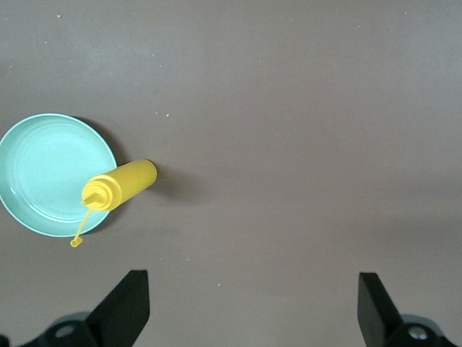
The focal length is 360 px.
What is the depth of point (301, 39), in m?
0.546
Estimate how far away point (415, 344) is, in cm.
9.9
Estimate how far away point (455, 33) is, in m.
0.541
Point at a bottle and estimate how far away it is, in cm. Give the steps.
Pixel: (108, 190)
Edges: (113, 171), (125, 201)
Span in pixels = sqrt((125 - 113)**2 + (201 - 171)**2) = 32 px
Physical span ~ 4.2 cm
Distance from the camera = focal length * physical span / span in pixels = 360 * 4.2 / 32 = 47.2 cm
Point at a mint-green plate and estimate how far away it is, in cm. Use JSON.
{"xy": [47, 157], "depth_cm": 57.3}
